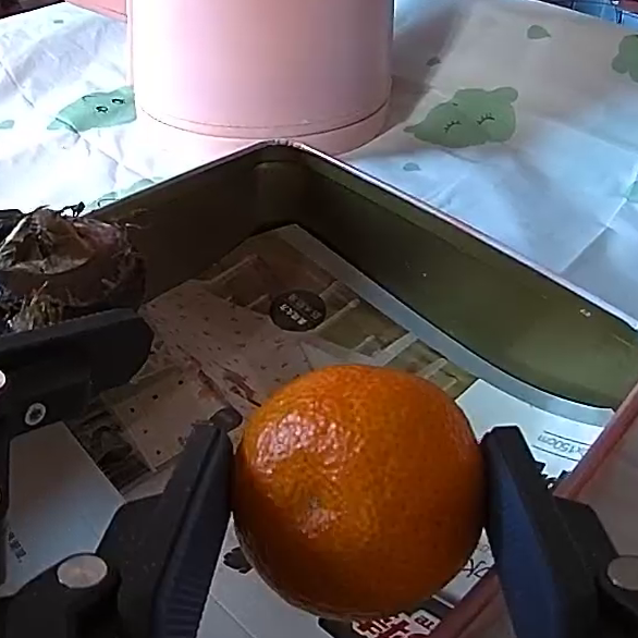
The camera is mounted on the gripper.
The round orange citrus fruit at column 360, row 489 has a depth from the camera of 4.0 inches.
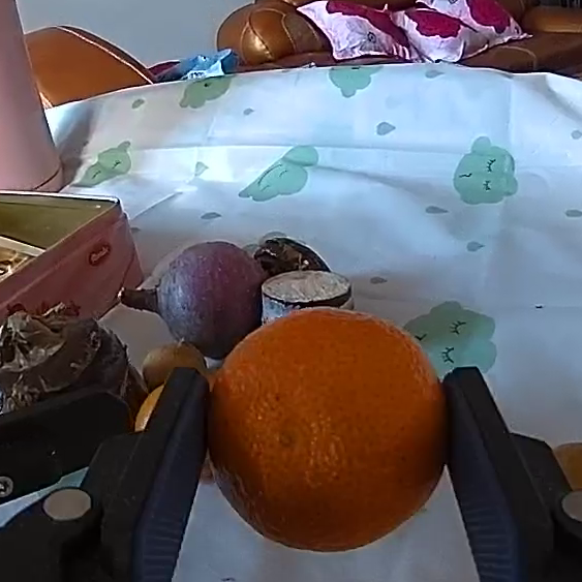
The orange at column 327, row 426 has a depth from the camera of 3.9 inches.
